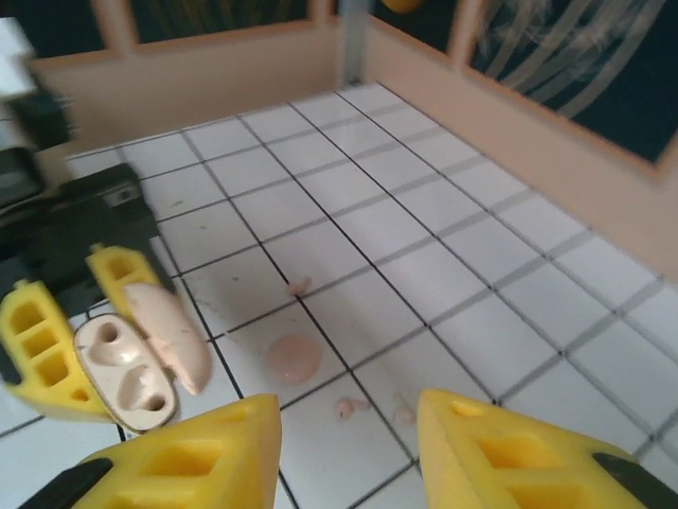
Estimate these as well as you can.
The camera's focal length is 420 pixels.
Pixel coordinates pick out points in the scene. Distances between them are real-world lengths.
Question: What is the distance between the spot at 244,45 and the spot at 650,38, measured point to point?
Answer: Approx. 596 millimetres.

Question: What depth would a depth sensor at the camera report for the spot at 131,178?
Answer: Approx. 206 millimetres.

Question: How far back from the lens is the spot at 184,144?
Answer: Approx. 656 millimetres.

